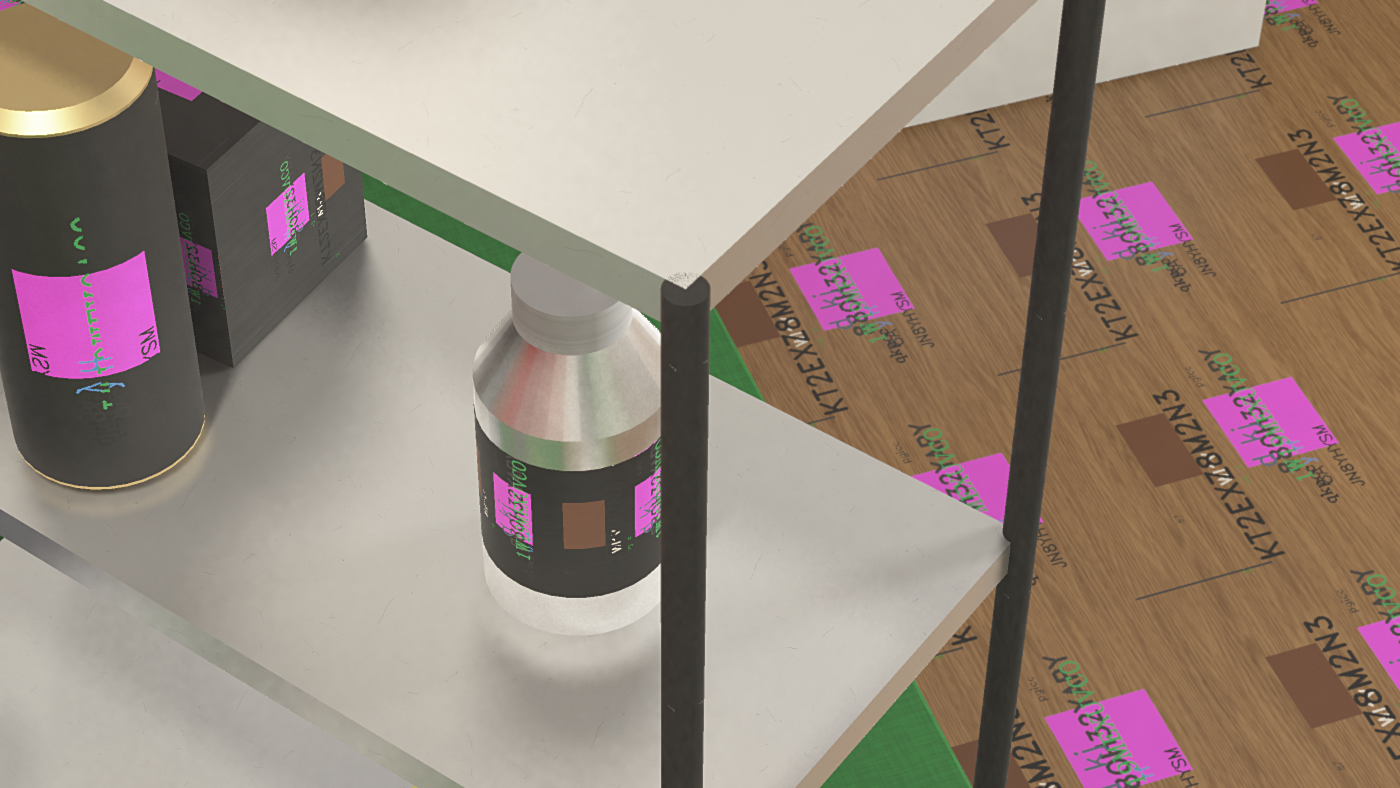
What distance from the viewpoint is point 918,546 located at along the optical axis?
834mm

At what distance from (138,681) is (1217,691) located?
1027 mm

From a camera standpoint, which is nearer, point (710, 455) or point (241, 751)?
point (710, 455)

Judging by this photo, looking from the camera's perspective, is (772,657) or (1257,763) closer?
(772,657)

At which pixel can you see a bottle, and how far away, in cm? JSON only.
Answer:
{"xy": [569, 455], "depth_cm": 76.2}

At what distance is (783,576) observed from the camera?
0.826 metres

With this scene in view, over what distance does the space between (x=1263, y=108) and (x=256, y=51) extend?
1794 mm

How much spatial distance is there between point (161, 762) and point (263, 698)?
4.3 cm

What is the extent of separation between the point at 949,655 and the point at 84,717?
3.230 ft

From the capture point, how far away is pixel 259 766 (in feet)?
3.415

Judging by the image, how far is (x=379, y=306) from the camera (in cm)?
90.0

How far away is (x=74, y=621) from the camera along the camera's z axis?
108.6cm

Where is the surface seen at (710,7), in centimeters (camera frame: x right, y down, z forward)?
(0.2, -8.4, 66.4)

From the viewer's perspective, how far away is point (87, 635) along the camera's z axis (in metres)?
1.082

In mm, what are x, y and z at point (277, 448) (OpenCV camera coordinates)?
(-118, 15, 858)

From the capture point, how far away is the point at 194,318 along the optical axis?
2.869ft

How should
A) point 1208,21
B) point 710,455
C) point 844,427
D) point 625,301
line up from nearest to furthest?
point 625,301
point 710,455
point 844,427
point 1208,21

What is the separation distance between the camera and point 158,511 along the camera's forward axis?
0.841 meters
